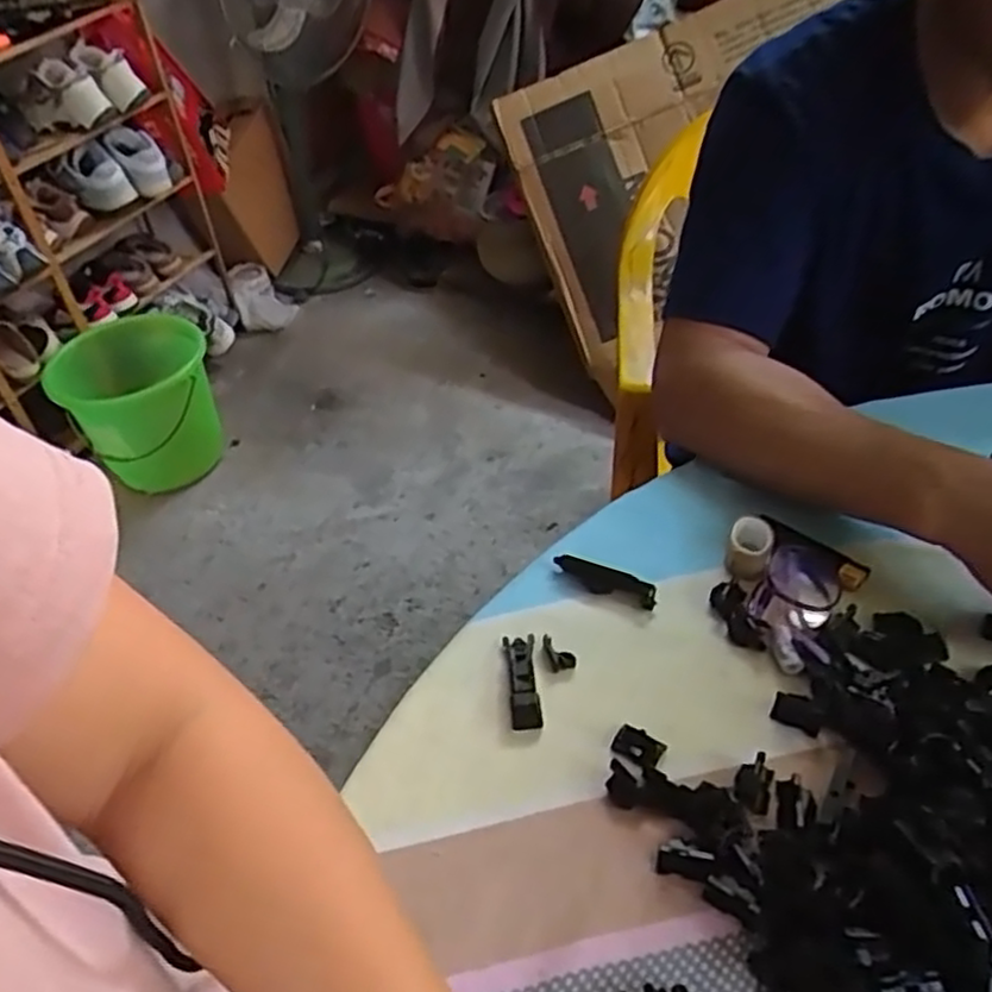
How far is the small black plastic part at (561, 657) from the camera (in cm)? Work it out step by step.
Edges: (544, 634), (560, 672)
Physical size ≈ 2.6 cm
Apparent size = sqrt((560 - 544)^2 + (672 - 634)^2) = 41 px
Focal length ≈ 820 px
Depth = focal length * physical size / apparent size = 820 * 2.6 / 41 = 52.0 cm
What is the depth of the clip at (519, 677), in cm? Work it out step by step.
Edges: (518, 637), (527, 730)
Physical size ≈ 5.8 cm
Apparent size = sqrt((527 - 518)^2 + (730 - 637)^2) = 93 px
Depth = focal length * physical size / apparent size = 820 * 5.8 / 93 = 51.1 cm
